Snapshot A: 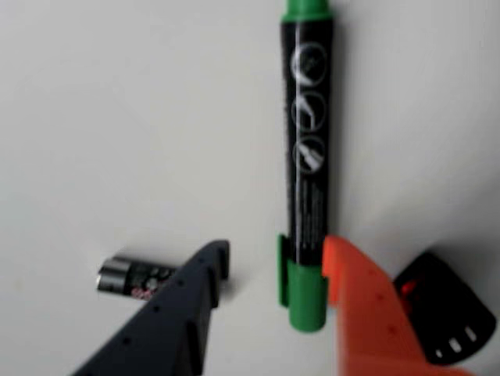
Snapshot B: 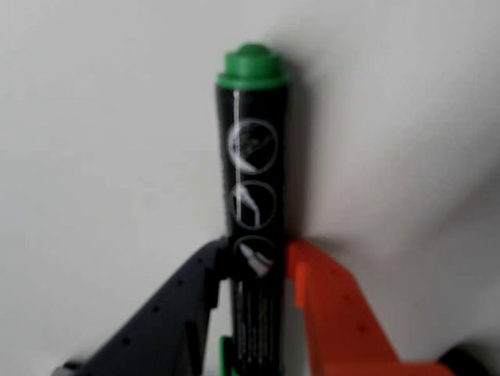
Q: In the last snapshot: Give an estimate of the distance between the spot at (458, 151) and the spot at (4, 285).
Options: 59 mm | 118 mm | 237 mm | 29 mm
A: 118 mm
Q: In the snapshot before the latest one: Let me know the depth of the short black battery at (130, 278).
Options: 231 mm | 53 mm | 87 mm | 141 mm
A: 231 mm
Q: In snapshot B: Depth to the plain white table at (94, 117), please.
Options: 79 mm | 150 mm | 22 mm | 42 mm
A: 150 mm
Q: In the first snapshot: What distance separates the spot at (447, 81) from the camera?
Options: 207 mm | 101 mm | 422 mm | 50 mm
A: 207 mm
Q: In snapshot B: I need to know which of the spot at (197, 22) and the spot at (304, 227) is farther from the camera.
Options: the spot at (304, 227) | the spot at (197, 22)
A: the spot at (304, 227)
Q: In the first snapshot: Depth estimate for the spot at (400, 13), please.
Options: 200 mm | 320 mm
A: 200 mm
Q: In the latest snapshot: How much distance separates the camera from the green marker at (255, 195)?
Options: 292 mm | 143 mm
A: 143 mm
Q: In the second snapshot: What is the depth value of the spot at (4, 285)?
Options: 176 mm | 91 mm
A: 176 mm
